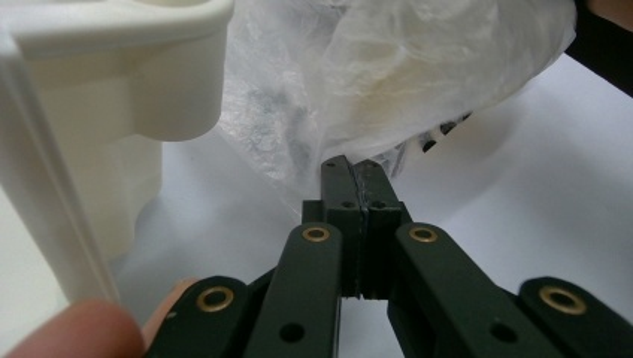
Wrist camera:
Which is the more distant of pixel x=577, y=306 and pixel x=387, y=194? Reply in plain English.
Pixel x=387, y=194 lies farther out.
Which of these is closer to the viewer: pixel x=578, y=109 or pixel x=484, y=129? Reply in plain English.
Pretty sure it's pixel x=484, y=129.
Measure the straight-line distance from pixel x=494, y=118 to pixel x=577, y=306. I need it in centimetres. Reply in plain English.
approx 18.2 cm
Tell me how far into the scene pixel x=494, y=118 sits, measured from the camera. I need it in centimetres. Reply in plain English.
Maybe 21.1 cm.
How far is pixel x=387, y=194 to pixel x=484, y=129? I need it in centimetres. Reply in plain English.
It's about 14.6 cm.
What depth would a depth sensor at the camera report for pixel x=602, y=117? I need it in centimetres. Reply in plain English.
Around 24.4 cm.
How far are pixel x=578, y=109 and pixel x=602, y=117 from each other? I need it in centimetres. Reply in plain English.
Somewhere around 2.1 cm.
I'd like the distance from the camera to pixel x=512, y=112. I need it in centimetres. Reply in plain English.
Its depth is about 22.0 cm.
